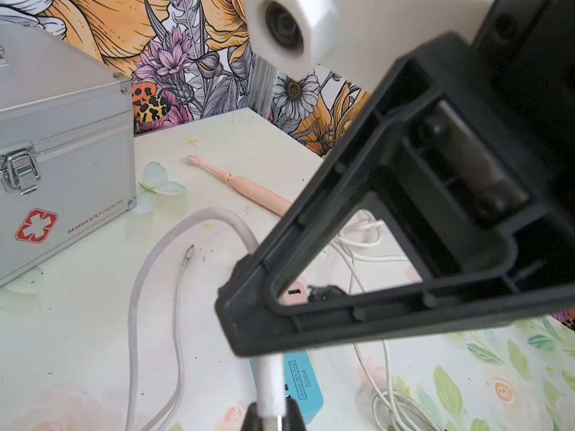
If the gripper ignored the item closer to the image's bottom edge, which of the white plug at (270, 388) or the pink toothbrush at (238, 184) would it pick?
Answer: the pink toothbrush
Which would a tape measure from the camera show a smaller reading for, the white plug at (270, 388) or the pink toothbrush at (238, 184)?
Answer: the white plug
